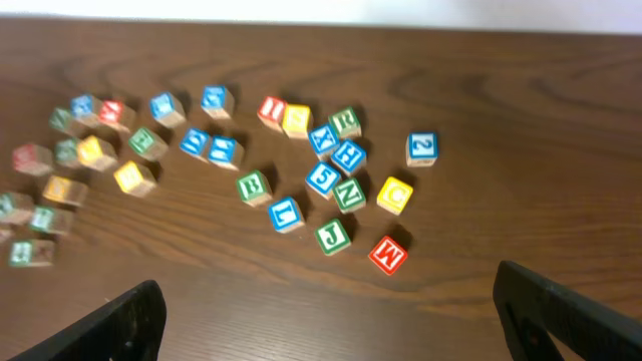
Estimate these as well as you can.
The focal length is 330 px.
If you stuck a marker halfway between the yellow block near (127,175) and the wooden block near (395,194), which side of the marker would the wooden block near (395,194) be on, left or right? -> right
In this photo, which way should my eyes move to go from the wooden block near (395,194) to the yellow block near (127,175), left or right? -> left
